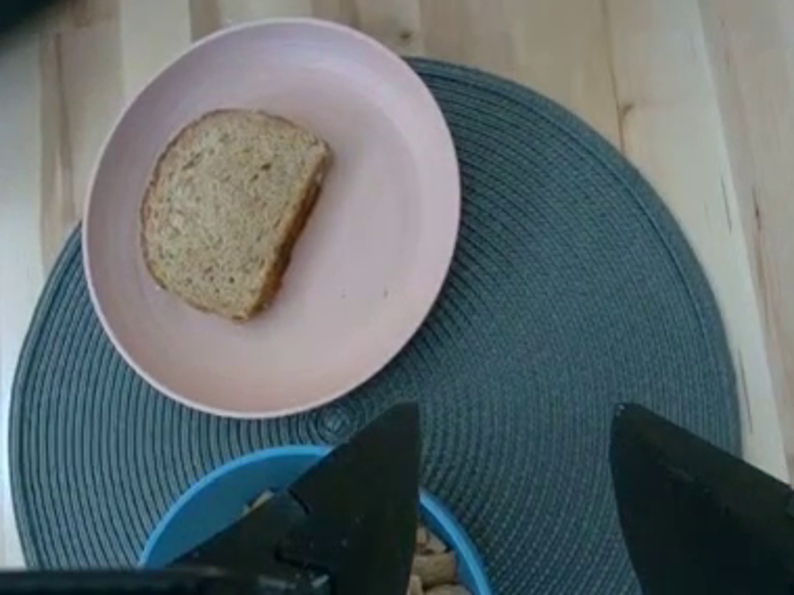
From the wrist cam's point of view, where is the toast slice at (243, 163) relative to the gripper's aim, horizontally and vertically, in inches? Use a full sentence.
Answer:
The end effector points straight at the toast slice at (243, 163) after shifting 4.6 inches to the left and 0.4 inches up.
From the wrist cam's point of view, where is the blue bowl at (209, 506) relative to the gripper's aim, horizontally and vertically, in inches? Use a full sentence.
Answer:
The end effector points straight at the blue bowl at (209, 506) after shifting 4.3 inches to the left and 4.4 inches down.
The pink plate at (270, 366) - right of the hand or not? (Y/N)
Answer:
N.
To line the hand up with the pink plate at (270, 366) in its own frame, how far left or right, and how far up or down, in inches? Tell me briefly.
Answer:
You'd move 4.0 inches to the left and 3.2 inches down.
